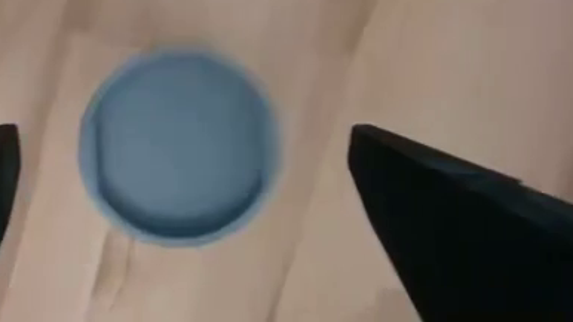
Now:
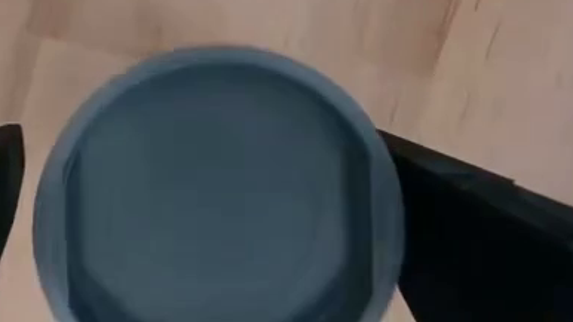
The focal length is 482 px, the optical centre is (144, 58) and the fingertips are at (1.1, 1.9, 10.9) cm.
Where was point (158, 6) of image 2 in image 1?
[154, 9]
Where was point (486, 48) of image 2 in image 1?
[393, 40]
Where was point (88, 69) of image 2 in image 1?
[105, 55]
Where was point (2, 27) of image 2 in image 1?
[45, 25]
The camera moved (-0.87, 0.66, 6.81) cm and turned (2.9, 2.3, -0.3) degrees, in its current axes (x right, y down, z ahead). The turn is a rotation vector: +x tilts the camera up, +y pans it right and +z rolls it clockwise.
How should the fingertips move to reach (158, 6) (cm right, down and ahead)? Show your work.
Same point in image 1: (154, 9)
Lens distortion: small
Without the rotation = (154, 9) rotated by (-2.9, -2.3, 0.3) degrees = (135, 34)
Parallax in y = 34 - 6 = 28 px
Pixels from centre = 34 - 58 = -24 px
Depth = (focal length * move down - pixels from centre * move ahead) / parallax = (482 * 0.66 - (-24) * 6.81) / 28 = (318.12 - (-163.44)) / 28 = 481.56 / 28 = 17.2 cm
Right of the camera = (x - centre x) * depth / focal length = (158 - 144) * 17.2 / 482 = 0.5 cm
Down from the camera = (y - centre y) * depth / focal length = (6 - 58) * 17.2 / 482 = -1.9 cm
Offset = (right, down, depth) - fingertips = (0.5, -1.9, 17.2) - (1.1, 1.9, 10.9) = (-0.6, -3.8, 6.3) cm
Is that point where the fingertips would close? no
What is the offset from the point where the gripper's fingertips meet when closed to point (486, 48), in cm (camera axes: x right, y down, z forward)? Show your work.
Same point in image 1: (393, 40)
Lens distortion: small
Without the rotation = (393, 40) rotated by (-2.9, -2.3, 0.3) degrees = (369, 66)
Parallax in x = 369 - 486 = -117 px
Pixels from centre = 369 - 144 = 225 px
Depth = (focal length * move right - pixels from centre * move ahead) / parallax = (482 * (-0.87) - 225 * 6.81) / (-117) = (-419.34 - 1532.25) / (-117) = -1951.59 / (-117) = 16.7 cm
Right of the camera ≈ 12.0 cm
Down from the camera ≈ -0.4 cm
Offset = (right, down, depth) - fingertips = (12.0, -0.4, 16.7) - (1.1, 1.9, 10.9) = (10.9, -2.3, 5.8) cm
Is that point where the fingertips would close? no
